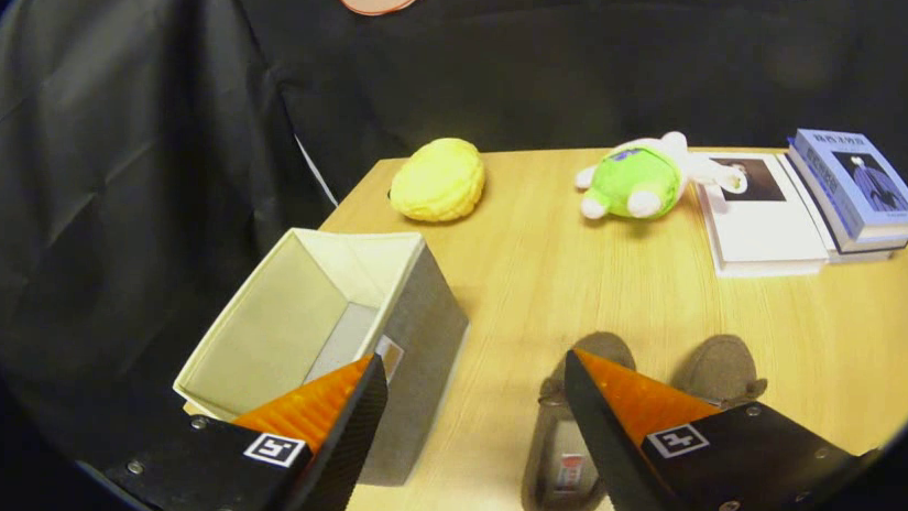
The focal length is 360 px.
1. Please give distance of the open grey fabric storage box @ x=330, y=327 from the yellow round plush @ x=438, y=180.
297 millimetres
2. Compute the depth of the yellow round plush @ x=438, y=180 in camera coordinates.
549 millimetres
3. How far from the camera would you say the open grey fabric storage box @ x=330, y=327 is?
451 millimetres
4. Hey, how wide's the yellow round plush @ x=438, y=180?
151 millimetres
